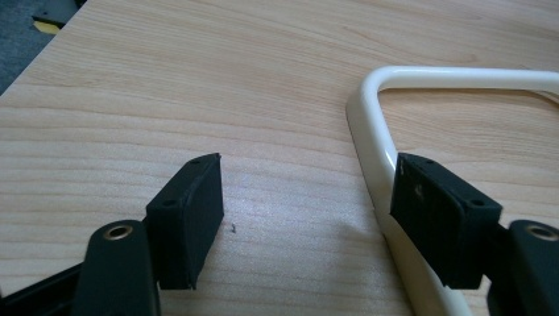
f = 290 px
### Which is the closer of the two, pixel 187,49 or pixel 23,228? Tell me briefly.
Looks like pixel 23,228.

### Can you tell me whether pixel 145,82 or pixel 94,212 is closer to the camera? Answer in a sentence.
Pixel 94,212 is nearer.

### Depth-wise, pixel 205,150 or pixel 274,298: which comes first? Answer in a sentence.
That's pixel 274,298.

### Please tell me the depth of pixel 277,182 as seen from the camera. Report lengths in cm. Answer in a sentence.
Pixel 277,182 sits about 11.9cm away.

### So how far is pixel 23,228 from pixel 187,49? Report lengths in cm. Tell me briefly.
Close to 10.8cm.

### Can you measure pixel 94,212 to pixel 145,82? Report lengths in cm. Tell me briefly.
Just about 6.7cm.

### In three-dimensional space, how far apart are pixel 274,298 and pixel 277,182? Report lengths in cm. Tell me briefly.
4.4cm

